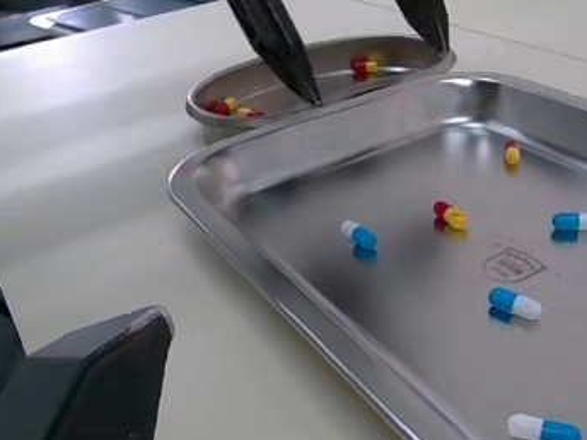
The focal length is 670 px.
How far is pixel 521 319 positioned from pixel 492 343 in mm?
18

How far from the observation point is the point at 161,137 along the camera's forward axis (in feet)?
1.404

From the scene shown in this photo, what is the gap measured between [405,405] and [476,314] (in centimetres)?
7.2

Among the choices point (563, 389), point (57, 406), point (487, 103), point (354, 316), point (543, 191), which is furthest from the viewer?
point (487, 103)

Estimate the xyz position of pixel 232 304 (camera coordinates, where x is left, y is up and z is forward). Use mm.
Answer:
(24, -34, 269)

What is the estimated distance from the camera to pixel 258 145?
34.7cm

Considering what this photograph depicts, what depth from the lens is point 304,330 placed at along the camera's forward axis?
218 mm

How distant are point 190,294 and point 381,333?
0.283 feet

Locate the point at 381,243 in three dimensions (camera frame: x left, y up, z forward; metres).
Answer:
(-0.039, -0.010, 0.295)

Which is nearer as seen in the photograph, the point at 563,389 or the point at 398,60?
the point at 563,389

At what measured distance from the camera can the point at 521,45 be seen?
0.513 meters

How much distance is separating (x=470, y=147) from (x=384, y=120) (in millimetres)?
49

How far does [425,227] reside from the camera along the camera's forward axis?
0.991 feet

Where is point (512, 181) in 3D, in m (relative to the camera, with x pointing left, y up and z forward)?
(-0.110, 0.019, 0.329)

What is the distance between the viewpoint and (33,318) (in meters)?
0.281

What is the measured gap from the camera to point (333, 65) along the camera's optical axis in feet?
1.563

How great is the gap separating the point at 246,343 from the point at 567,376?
0.374 feet

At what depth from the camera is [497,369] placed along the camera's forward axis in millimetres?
216

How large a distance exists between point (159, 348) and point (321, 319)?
129 millimetres

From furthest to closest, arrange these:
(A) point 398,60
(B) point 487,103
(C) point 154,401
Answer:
1. (A) point 398,60
2. (B) point 487,103
3. (C) point 154,401

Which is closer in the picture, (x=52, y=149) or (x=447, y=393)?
(x=447, y=393)

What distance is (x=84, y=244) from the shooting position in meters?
0.329

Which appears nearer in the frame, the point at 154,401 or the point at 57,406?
the point at 57,406
